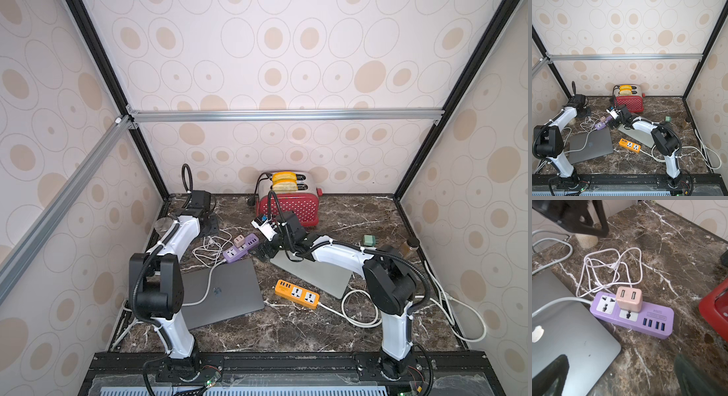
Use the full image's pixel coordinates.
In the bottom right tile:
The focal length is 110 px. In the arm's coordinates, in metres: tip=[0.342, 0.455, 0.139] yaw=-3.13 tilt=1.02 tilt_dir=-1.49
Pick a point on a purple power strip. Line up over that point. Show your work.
Purple power strip: at (634, 317)
Going straight down, the gripper lands at: (628, 365)
Offset right in the image ≈ 0.014 m
Offset up in the image ≈ 0.072 m
Image right, in the arm's axes = (cos(yaw), sin(yaw)) = (cos(-3.13), sin(-3.13)) = (-1.000, -0.012)
Image up, in the arm's axes = (-sin(yaw), cos(yaw)) = (0.012, -1.000)
Move = offset right × image right + offset up × image up = 0.014 × (-1.000, -0.012) + 0.072 × (0.012, -1.000) = (-0.013, -0.072) m
Target = tip + move = (0.342, 0.455) + (-0.013, -0.072) = (0.329, 0.383) m
Distance to move = √((-0.013)² + (-0.072)²) = 0.073 m
Lined up already (within 0.02 m)? 0.073 ≥ 0.02, so no
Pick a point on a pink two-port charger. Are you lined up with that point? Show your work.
Pink two-port charger: at (628, 299)
Going straight down, the gripper lands at: (628, 365)
Offset right in the image ≈ 0.005 m
Offset up in the image ≈ 0.081 m
Image right, in the arm's axes = (cos(yaw), sin(yaw)) = (cos(-3.13), sin(-3.13)) = (-1.000, -0.012)
Image up, in the arm's axes = (-sin(yaw), cos(yaw)) = (0.012, -1.000)
Move = offset right × image right + offset up × image up = 0.005 × (-1.000, -0.012) + 0.081 × (0.012, -1.000) = (-0.004, -0.081) m
Target = tip + move = (0.342, 0.455) + (-0.004, -0.081) = (0.338, 0.374) m
Distance to move = √((-0.004)² + (-0.081)²) = 0.081 m
Lined up (within 0.02 m)? 0.081 ≥ 0.02, so no
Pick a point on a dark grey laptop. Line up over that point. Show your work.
Dark grey laptop: at (541, 335)
Going straight down, the gripper lands at: (628, 365)
Offset right in the image ≈ -0.180 m
Offset up in the image ≈ 0.047 m
Image right, in the arm's axes = (cos(yaw), sin(yaw)) = (cos(-3.13), sin(-3.13)) = (-1.000, -0.012)
Image up, in the arm's axes = (-sin(yaw), cos(yaw)) = (0.012, -1.000)
Move = offset right × image right + offset up × image up = -0.180 × (-1.000, -0.012) + 0.047 × (0.012, -1.000) = (0.181, -0.045) m
Target = tip + move = (0.342, 0.455) + (0.181, -0.045) = (0.523, 0.410) m
Distance to move = √(0.181² + (-0.045)²) = 0.187 m
Lined up already (within 0.02 m)? 0.187 ≥ 0.02, so no
